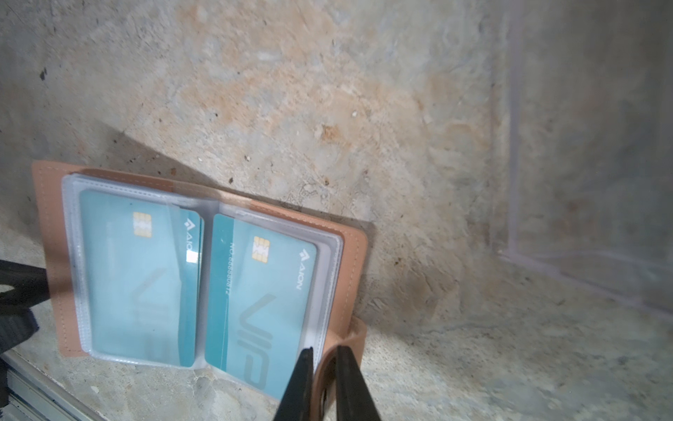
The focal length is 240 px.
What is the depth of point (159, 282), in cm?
13.1
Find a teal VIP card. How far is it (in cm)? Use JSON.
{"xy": [263, 262], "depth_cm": 11.7}
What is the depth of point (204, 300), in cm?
13.0
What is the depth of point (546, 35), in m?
0.077
